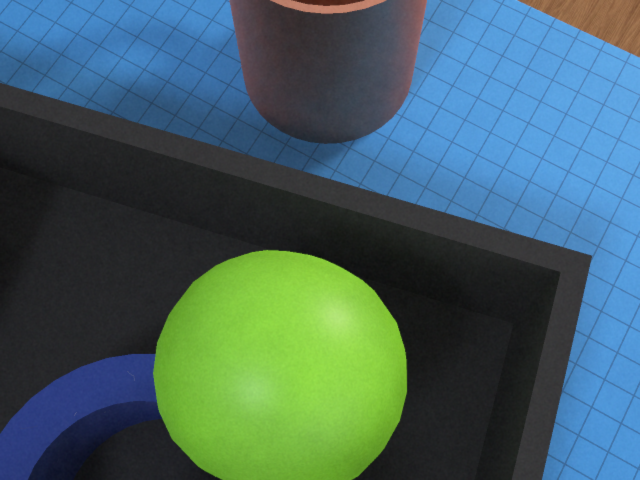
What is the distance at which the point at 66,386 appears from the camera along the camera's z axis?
11.14 inches

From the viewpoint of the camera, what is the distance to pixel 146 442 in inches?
12.74

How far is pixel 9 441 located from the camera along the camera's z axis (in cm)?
27.7

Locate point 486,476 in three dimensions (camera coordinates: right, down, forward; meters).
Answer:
(0.059, 0.084, 0.294)

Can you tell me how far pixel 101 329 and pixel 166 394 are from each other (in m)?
0.121

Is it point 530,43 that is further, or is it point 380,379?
point 530,43

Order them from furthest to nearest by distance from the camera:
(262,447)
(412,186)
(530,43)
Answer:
1. (530,43)
2. (412,186)
3. (262,447)

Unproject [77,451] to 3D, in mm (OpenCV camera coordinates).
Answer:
(-90, 78, 306)

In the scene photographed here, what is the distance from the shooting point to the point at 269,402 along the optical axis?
21.1 cm

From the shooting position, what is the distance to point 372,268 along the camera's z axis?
1.081 feet

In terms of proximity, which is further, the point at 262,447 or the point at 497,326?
the point at 497,326

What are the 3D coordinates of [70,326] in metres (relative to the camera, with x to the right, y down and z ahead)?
(-0.102, 0.035, 0.339)

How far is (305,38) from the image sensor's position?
0.291 m

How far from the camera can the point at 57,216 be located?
1.165 ft

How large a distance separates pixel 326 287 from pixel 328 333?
1.4cm

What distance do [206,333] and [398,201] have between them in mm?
90

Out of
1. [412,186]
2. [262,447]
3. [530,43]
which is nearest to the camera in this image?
[262,447]

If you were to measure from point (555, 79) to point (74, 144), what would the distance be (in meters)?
0.215

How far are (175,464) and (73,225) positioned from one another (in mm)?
110

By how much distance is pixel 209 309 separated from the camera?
223mm

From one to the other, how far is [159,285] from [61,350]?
47mm

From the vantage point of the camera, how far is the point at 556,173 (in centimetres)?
36.3
